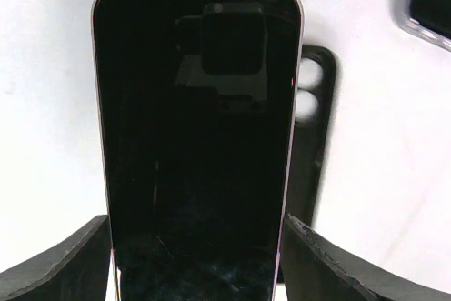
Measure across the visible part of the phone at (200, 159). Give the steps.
Actual size ≈ 7.1 cm
Endpoints: (103, 159), (288, 160)
Apparent size = √((288 - 103)² + (160 - 159)²) = 185 px
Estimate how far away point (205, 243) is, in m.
0.149
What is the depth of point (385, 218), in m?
0.230
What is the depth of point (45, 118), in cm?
22.3
